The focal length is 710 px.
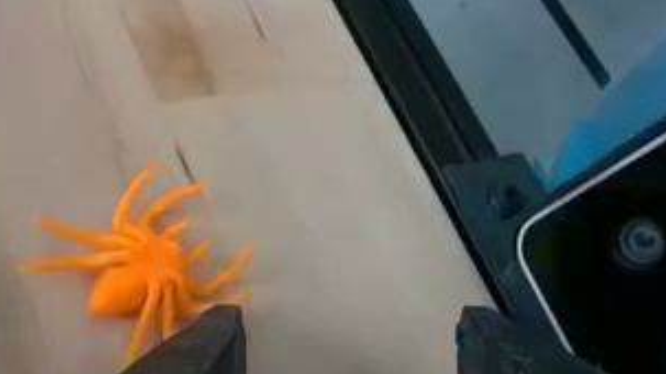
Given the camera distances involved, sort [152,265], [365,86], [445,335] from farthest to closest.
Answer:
[365,86] > [445,335] > [152,265]

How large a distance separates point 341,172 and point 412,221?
0.017 metres

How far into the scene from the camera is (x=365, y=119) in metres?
0.147

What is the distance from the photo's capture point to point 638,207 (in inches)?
4.47

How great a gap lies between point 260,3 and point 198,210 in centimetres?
5.3

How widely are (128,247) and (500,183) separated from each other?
0.257 ft

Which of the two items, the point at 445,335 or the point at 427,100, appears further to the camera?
the point at 427,100

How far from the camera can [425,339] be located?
0.417ft

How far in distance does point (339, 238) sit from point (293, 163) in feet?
0.054

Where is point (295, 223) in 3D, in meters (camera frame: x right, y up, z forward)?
(-0.007, -0.007, 0.127)

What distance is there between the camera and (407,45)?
165 mm

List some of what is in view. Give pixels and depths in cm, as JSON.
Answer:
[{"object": "orange spider", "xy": [141, 267], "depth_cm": 10.7}]

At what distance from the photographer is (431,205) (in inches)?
5.67

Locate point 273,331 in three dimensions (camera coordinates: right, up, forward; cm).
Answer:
(-1.0, -2.3, 11.4)

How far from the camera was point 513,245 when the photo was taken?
13.1 cm

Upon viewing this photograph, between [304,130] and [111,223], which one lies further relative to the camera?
[304,130]

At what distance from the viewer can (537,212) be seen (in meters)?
0.127

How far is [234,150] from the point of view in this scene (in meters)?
0.128
